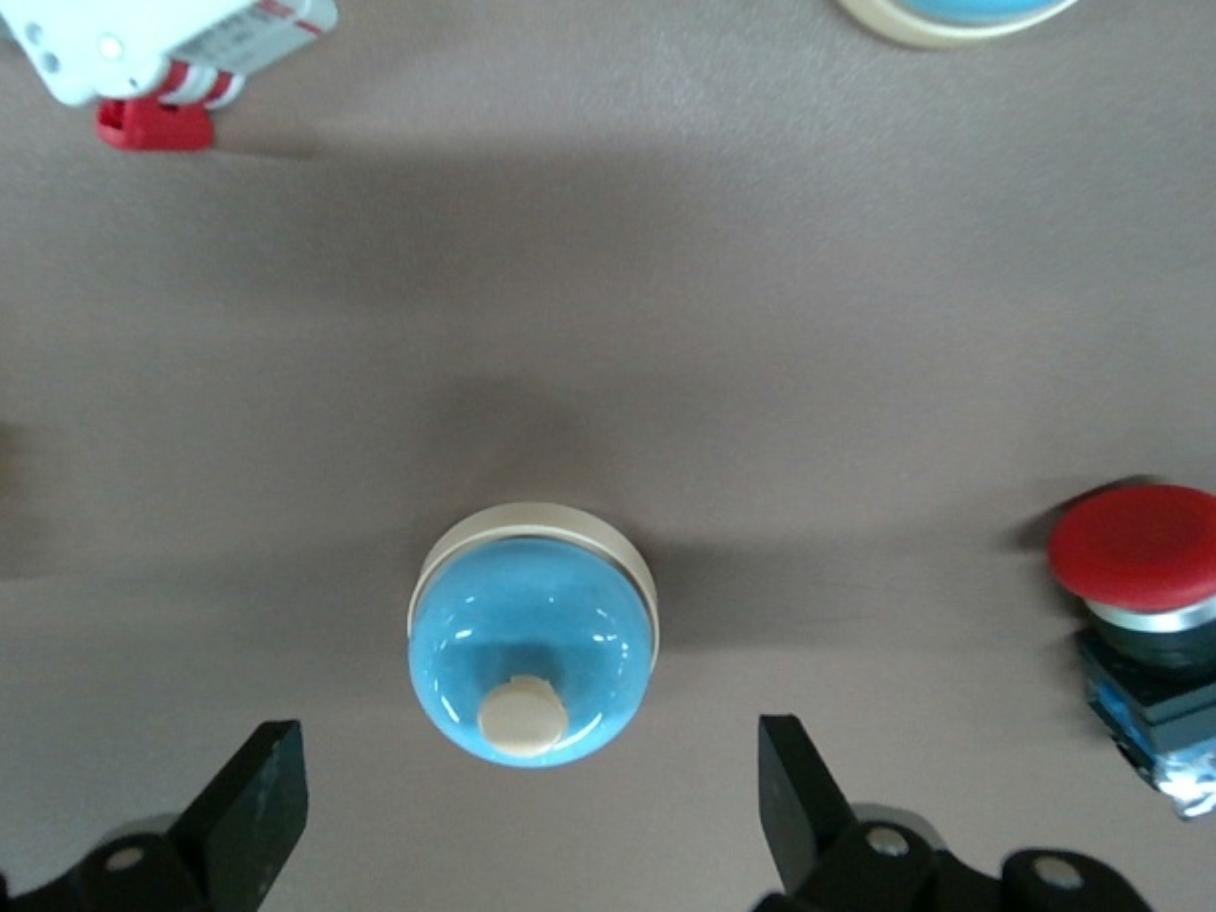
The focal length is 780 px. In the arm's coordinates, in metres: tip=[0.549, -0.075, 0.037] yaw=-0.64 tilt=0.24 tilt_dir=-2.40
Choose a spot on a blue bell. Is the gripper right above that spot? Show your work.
Blue bell: pixel (534, 659)
Going straight down, the gripper lands at: (531, 725)
Gap right in the picture ~ 0.000 m
Gap up in the picture ~ 0.011 m
Picture right, in the arm's axes = (cos(yaw), sin(yaw)) = (cos(-0.64), sin(-0.64)) = (0.802, -0.597)
Picture up, in the arm's axes = (-sin(yaw), cos(yaw)) = (0.597, 0.802)
Move = gap right * picture right + gap up * picture up = 0.000 * (0.802, -0.597) + 0.011 * (0.597, 0.802) = (0.007, 0.009) m
Goal = tip + move = (0.549, -0.075) + (0.007, 0.009) = (0.556, -0.066) m
Distance to move = sqrt(0.007**2 + 0.009**2) = 0.011 m
Lined up (within 0.02 m)? 0.011 < 0.02, so yes
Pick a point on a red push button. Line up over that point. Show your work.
Red push button: pixel (1143, 607)
Going straight down, the gripper lands at: (531, 725)
Gap right in the picture ~ 0.131 m
Gap up in the picture ~ 0.023 m
Picture right, in the arm's axes = (cos(yaw), sin(yaw)) = (cos(-0.64), sin(-0.64)) = (0.802, -0.597)
Picture up, in the arm's axes = (-sin(yaw), cos(yaw)) = (0.597, 0.802)
Move = gap right * picture right + gap up * picture up = 0.131 * (0.802, -0.597) + 0.023 * (0.597, 0.802) = (0.119, -0.060) m
Goal = tip + move = (0.549, -0.075) + (0.119, -0.060) = (0.668, -0.135) m
Distance to move = sqrt(0.119**2 + (-0.060)**2) = 0.133 m
Already lined up (within 0.02 m)? 0.133 >= 0.02, so no
